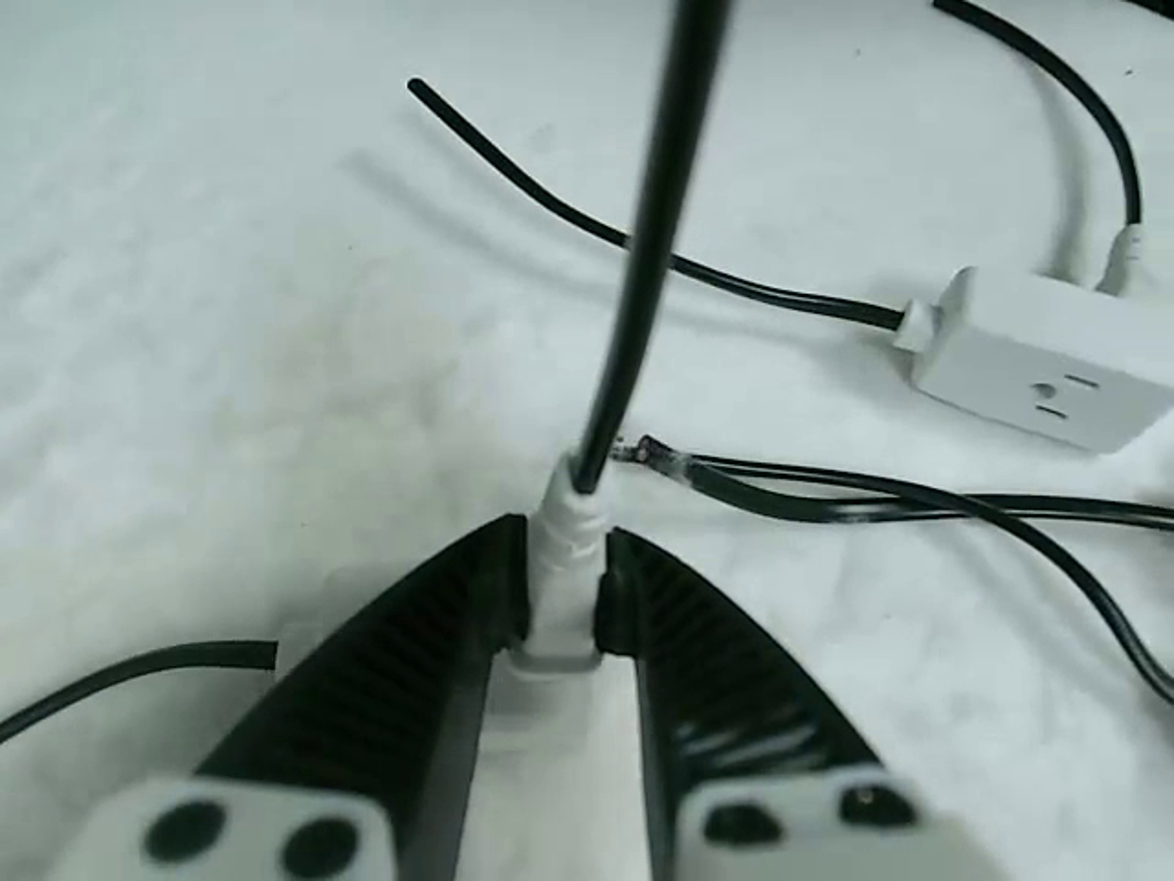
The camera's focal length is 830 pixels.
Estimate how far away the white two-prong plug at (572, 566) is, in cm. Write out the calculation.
Real size ≈ 1.2 cm
Edges: (527, 563), (603, 569)
Size in the image = √((603 − 527)² + (569 − 563)²) = 76 px
Distance from the camera = focal length × real size ÷ size in the image = 830 × 1.2 ÷ 76 = 13.1 cm
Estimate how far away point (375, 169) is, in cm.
24.2
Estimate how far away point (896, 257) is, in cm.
22.9
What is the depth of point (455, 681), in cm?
10.1
